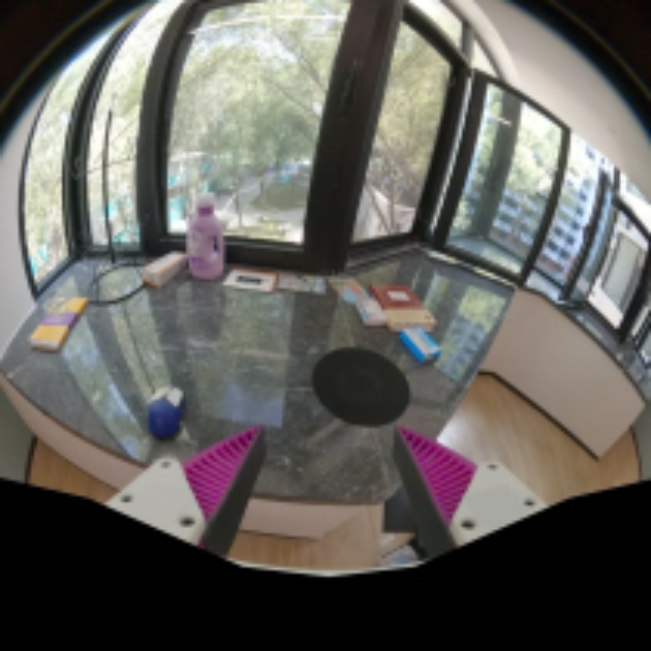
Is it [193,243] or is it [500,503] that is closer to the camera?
[500,503]

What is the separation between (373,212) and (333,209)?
0.310 metres

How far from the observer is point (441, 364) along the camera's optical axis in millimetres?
675

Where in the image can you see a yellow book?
(60, 330)

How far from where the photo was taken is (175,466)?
0.091 metres

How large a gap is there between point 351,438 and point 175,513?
0.443 meters

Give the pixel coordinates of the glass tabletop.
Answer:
(277, 342)

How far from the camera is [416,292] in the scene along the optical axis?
3.177ft

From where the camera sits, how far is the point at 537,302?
4.891 ft

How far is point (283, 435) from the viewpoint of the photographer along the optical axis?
45.2cm

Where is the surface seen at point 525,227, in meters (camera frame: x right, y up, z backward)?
(1.108, 0.552, -1.121)

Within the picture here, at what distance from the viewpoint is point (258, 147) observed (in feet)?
2.255

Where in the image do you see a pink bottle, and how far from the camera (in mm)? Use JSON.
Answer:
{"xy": [206, 234], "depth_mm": 720}

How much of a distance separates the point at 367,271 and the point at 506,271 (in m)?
0.926

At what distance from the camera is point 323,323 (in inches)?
28.49

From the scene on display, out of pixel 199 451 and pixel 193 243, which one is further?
pixel 193 243

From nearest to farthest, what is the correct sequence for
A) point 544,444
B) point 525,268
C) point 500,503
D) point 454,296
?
point 500,503
point 454,296
point 525,268
point 544,444

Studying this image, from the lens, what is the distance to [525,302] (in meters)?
1.566

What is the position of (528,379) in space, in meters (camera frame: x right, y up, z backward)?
(1.671, -0.438, -1.730)

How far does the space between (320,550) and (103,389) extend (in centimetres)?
111.8
